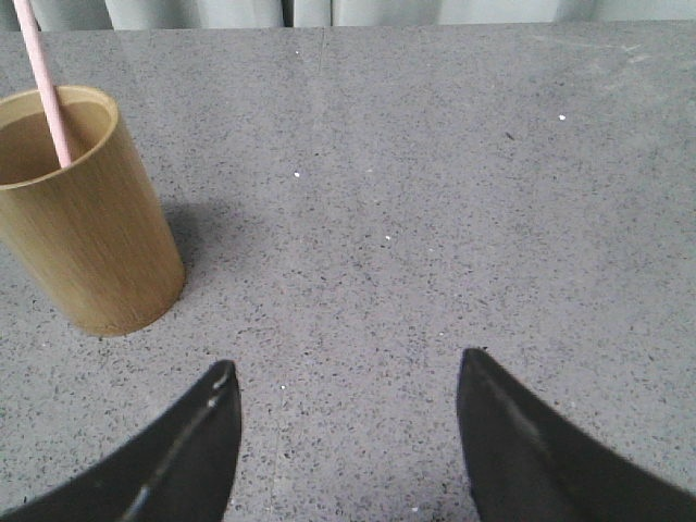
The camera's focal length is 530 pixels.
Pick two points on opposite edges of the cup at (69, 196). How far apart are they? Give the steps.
Real size ≈ 14.5 cm
Edge pixels: (28, 91), (124, 333)
Size in the image = √((124 - 28)² + (333 - 91)²) = 260 px
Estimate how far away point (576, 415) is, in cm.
29.3
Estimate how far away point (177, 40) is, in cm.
56.7
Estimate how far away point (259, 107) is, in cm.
48.8
